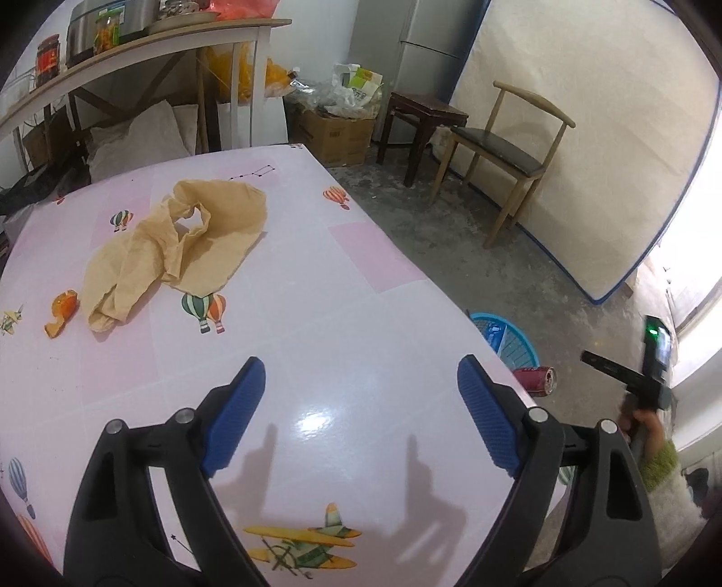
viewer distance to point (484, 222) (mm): 1326
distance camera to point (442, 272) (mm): 1010
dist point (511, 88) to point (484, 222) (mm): 734
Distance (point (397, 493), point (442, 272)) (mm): 929
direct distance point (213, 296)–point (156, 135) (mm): 1107
